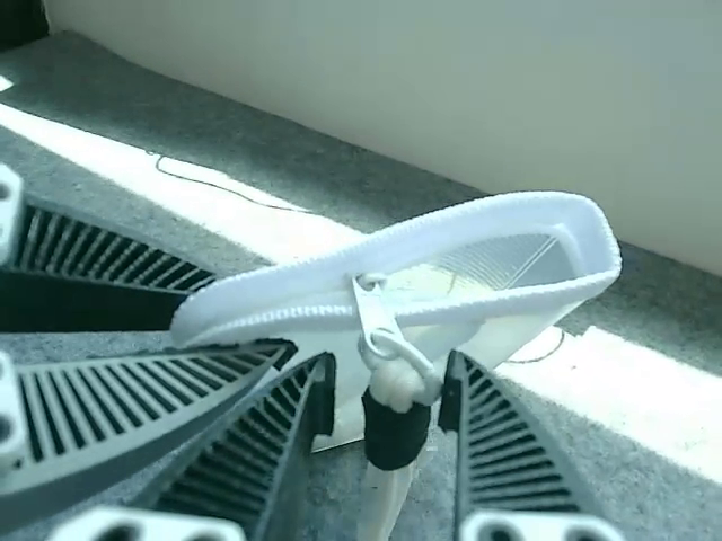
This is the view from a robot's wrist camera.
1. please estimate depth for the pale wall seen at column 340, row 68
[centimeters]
51.6
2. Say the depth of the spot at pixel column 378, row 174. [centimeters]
52.5
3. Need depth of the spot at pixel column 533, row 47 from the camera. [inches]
16.6
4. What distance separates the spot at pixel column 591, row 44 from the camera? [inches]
15.8
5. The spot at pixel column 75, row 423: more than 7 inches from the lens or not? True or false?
False.
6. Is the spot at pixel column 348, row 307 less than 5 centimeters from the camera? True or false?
False.
